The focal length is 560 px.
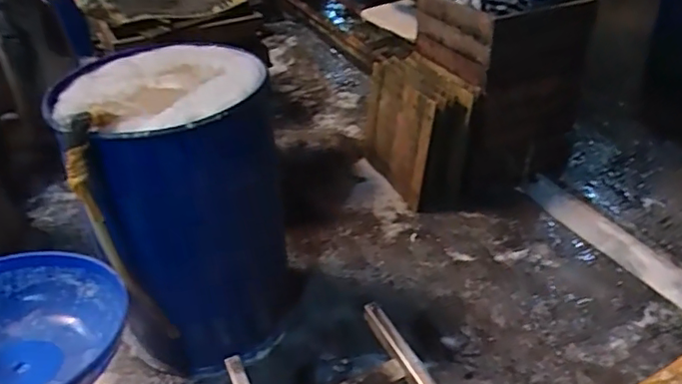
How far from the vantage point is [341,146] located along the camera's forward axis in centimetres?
291.1

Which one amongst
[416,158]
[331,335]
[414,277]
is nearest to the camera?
[331,335]

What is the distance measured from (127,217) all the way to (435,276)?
118.8 cm

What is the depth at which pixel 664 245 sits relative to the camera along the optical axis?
2.232m

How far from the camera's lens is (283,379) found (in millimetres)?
1802

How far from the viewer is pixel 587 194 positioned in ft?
8.242

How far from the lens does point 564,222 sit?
235.2cm

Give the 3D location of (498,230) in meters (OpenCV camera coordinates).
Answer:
(0.681, 0.168, 2.390)

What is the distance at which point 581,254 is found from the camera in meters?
2.162

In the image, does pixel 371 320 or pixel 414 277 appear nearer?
pixel 371 320

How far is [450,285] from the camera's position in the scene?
82.40 inches

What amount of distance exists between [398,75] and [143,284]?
156.3 cm

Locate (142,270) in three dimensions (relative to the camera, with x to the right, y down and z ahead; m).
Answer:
(-0.535, 0.212, 1.519)

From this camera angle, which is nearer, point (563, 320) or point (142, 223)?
point (142, 223)

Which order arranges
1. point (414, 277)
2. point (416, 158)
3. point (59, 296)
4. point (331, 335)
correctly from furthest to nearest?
point (416, 158)
point (414, 277)
point (331, 335)
point (59, 296)

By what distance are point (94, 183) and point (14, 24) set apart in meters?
1.659

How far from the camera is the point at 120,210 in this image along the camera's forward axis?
140.9 centimetres

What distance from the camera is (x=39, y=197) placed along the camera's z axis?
2475mm

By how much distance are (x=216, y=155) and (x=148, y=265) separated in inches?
14.07

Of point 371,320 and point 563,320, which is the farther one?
point 563,320

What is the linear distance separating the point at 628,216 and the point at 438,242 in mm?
860

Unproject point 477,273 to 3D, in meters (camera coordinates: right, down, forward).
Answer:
(0.530, 0.317, 2.148)

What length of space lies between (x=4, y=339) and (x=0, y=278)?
16.4cm
